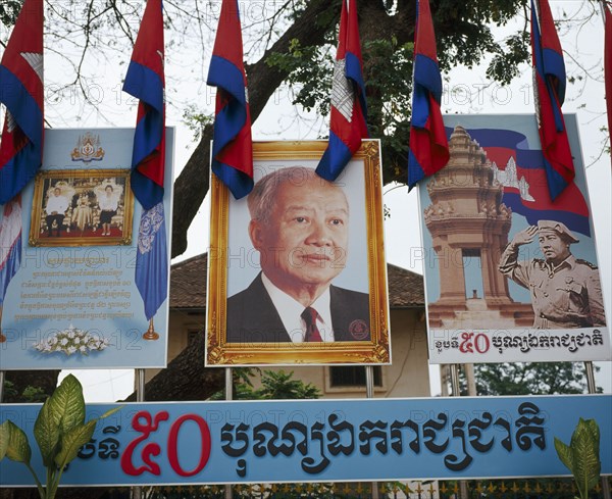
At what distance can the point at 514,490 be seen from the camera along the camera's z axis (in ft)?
21.2

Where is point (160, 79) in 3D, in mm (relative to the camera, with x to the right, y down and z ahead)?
(-1459, -1710, 7328)

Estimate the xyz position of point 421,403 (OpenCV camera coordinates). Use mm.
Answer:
(1009, 1342, 6359)

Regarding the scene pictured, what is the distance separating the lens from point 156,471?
6.17m

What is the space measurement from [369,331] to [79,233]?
292 cm

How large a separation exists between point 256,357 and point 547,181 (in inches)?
134

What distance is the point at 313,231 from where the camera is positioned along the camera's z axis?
706 cm

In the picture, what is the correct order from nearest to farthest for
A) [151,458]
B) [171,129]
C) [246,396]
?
[151,458] → [171,129] → [246,396]

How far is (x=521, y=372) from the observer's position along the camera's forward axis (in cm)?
3262

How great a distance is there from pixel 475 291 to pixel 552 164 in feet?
5.00

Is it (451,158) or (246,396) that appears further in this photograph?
(246,396)

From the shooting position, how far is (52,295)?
6.78 metres

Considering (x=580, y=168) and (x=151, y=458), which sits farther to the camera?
(x=580, y=168)

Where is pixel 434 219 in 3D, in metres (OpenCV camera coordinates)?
(1.25, -0.29, 7.13)

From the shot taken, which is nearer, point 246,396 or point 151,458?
point 151,458

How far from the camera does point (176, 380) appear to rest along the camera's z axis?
333 inches

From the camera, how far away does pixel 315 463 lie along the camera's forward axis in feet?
20.4

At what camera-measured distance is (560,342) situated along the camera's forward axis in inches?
267

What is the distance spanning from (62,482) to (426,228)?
399 centimetres

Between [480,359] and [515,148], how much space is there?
2252 mm

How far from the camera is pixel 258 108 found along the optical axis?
1052cm

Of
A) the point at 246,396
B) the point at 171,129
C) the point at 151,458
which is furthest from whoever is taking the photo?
the point at 246,396

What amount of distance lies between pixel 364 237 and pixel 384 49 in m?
3.40
